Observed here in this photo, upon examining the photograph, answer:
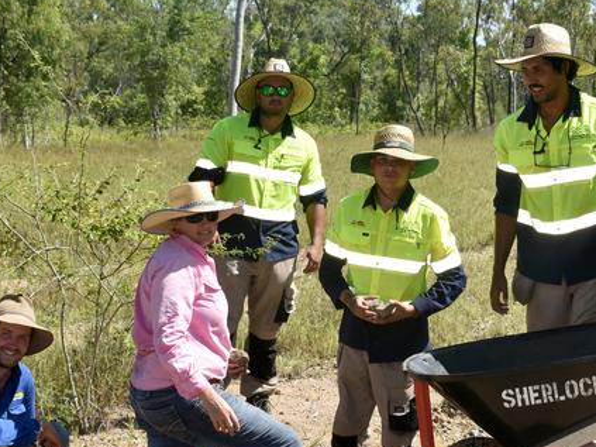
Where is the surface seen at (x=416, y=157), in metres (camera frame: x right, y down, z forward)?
(0.51, -0.29, 3.90)

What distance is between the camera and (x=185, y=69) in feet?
107

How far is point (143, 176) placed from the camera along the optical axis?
16.3 ft

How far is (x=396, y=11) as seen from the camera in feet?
138

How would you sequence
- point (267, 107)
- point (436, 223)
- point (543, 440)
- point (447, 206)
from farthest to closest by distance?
point (447, 206) > point (267, 107) > point (436, 223) > point (543, 440)

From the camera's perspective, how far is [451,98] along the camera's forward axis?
50.7m

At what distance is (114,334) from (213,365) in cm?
218

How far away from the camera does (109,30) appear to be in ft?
125

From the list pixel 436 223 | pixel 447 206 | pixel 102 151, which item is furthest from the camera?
pixel 102 151

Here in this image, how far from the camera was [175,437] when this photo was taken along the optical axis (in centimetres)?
346

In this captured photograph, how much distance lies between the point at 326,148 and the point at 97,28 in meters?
21.8

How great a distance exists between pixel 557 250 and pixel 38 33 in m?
22.2

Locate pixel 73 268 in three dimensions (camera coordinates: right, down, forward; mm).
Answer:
(-1251, 253, 5189)

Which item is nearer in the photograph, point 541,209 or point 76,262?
point 541,209

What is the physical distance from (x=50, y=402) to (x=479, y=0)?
1372 inches

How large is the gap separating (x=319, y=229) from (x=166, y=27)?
29.8m

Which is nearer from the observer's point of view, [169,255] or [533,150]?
[169,255]

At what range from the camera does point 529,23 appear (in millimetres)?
42406

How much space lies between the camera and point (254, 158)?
5051 mm

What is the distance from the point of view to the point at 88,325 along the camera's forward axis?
6.13m

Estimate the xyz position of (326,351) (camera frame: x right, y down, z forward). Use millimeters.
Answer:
(202, 918, 6517)

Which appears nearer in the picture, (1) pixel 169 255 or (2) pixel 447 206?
(1) pixel 169 255

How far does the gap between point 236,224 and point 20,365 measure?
1.47m
